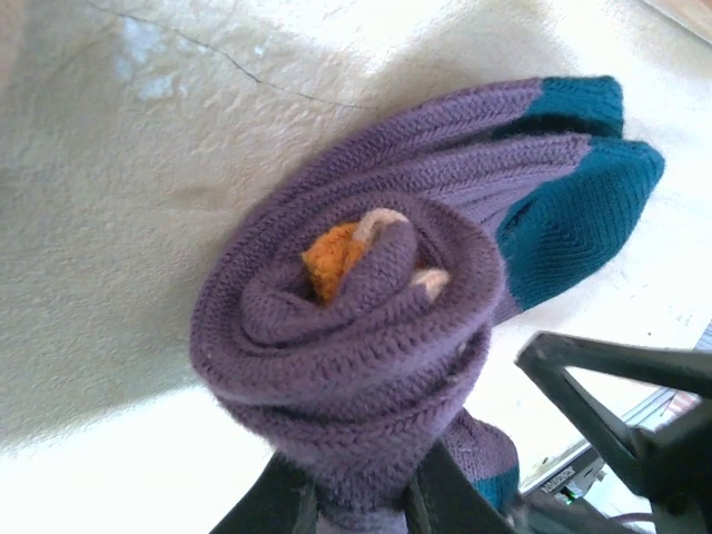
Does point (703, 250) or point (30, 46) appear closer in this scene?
point (30, 46)

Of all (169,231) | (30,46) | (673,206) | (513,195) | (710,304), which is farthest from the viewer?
(710,304)

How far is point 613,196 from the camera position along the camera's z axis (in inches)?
4.41

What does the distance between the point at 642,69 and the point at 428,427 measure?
0.496ft

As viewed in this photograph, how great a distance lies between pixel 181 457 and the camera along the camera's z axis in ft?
0.333

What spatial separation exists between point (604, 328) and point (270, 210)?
236 millimetres

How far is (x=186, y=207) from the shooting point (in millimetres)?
76

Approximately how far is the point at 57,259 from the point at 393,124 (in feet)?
0.207

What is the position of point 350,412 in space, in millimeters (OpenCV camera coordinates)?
(0, 21, 61)

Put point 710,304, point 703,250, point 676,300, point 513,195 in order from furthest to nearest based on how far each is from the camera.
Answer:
point 710,304
point 676,300
point 703,250
point 513,195

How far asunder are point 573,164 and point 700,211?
23.1cm

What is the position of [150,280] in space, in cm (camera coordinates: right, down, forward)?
(-3.6, 0.3, 7.8)

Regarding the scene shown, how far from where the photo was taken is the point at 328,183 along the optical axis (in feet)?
0.278

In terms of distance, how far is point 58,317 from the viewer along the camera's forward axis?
72 millimetres

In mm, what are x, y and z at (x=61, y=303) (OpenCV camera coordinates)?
(-48, 6, 71)

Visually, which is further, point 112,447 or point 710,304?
point 710,304

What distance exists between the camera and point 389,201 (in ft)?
0.265

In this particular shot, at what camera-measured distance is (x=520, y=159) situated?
0.091 metres

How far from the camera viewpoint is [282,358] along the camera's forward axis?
63 millimetres

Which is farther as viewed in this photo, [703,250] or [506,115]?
[703,250]

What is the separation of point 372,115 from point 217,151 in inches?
1.32

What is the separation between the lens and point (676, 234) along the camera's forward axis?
25.1 centimetres
